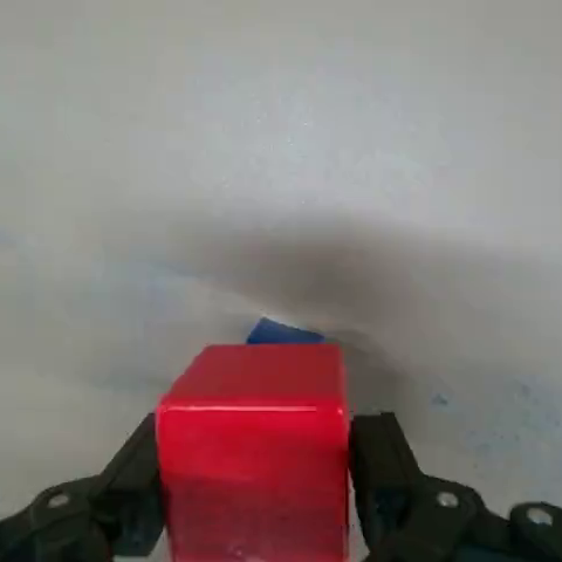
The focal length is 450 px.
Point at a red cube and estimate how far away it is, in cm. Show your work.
Position in the image: (252, 422)
Opposite edges: (158, 453), (347, 453)
Apparent size = 347 - 158 = 189 px
Actual size ≈ 4.7 cm
Distance from the camera = focal length × actual size / apparent size = 450 × 4.7 / 189 = 11.2 cm
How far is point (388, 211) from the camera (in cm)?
20.6
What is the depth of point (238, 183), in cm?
20.8
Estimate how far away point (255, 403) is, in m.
0.113
